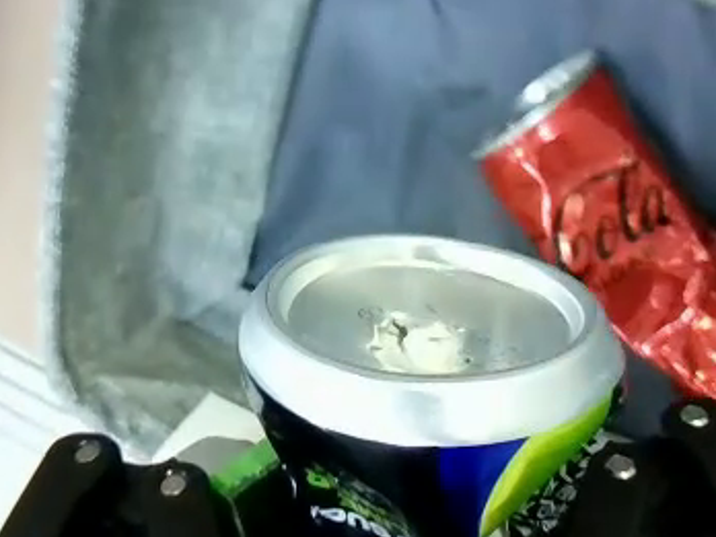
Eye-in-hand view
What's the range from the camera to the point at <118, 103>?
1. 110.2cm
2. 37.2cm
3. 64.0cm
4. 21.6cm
4.
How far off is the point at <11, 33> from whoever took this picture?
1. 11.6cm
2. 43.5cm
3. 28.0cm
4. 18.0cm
3.
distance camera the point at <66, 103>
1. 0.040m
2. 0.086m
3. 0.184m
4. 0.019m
3.
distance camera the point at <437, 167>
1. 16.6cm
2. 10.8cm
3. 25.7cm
3.
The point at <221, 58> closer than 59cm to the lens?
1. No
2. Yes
2.
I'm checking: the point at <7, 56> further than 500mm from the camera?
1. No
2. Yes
1.
